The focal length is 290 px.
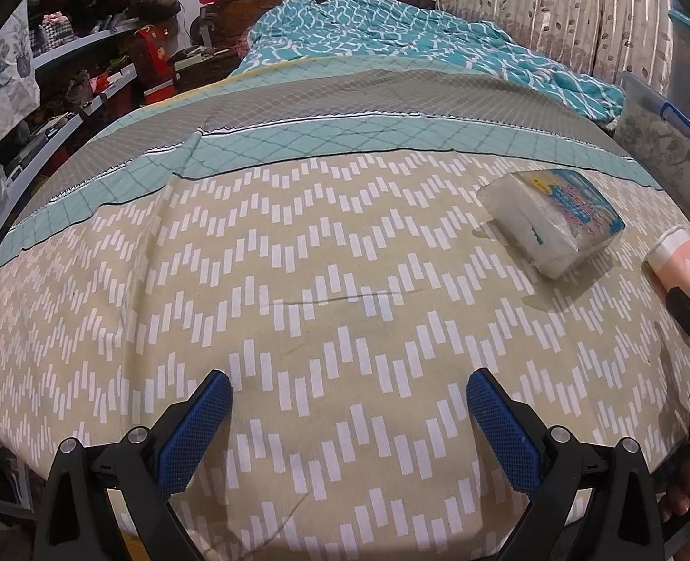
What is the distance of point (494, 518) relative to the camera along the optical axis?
7.9 cm

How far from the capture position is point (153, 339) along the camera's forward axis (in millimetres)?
129

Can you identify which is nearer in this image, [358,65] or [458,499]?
[458,499]

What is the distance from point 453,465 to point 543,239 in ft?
0.400

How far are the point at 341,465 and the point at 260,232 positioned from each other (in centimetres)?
13.3

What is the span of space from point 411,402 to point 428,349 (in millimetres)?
26

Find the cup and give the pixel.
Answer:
(687, 270)

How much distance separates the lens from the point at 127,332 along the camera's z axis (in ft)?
0.403

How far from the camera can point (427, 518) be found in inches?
3.30

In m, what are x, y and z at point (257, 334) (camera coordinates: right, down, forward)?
(-0.042, 0.025, 0.133)

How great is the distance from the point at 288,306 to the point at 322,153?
0.139m

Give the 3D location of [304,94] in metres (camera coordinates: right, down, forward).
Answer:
(-0.053, -0.240, 0.318)

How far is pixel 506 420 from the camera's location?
0.243 feet

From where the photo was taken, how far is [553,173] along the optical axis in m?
0.148

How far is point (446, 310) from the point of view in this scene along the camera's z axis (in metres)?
0.137

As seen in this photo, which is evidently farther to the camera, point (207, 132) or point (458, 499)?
point (207, 132)

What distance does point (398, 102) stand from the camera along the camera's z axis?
0.303 m

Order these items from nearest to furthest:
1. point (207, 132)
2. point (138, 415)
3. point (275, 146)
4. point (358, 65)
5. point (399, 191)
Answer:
point (138, 415) < point (399, 191) < point (275, 146) < point (207, 132) < point (358, 65)
